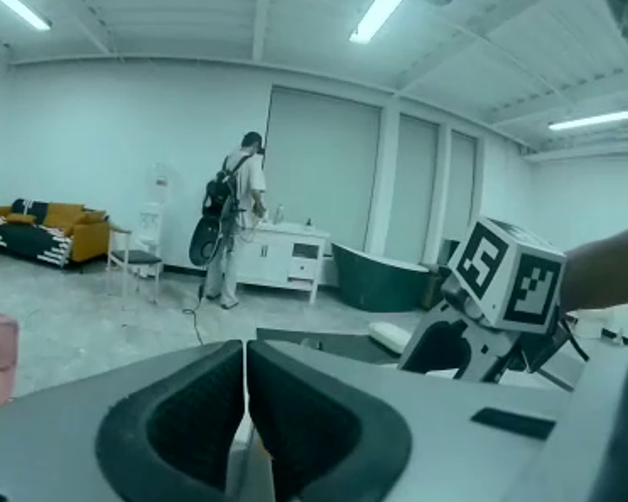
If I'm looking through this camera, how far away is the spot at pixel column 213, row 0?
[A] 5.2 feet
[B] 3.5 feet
[A] 5.2 feet
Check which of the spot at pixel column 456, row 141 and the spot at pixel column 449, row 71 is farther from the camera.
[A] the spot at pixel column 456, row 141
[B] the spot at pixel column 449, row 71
[A] the spot at pixel column 456, row 141
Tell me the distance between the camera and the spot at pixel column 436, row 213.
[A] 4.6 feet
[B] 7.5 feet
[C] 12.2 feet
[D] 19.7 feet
[C] 12.2 feet
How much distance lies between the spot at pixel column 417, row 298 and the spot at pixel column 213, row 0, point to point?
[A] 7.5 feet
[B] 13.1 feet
[B] 13.1 feet
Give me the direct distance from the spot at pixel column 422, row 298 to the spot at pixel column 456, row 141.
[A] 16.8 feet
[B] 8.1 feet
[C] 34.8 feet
[B] 8.1 feet
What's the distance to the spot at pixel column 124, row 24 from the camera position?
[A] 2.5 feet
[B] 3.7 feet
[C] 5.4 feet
[C] 5.4 feet
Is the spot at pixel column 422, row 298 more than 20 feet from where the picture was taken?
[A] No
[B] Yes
[A] No
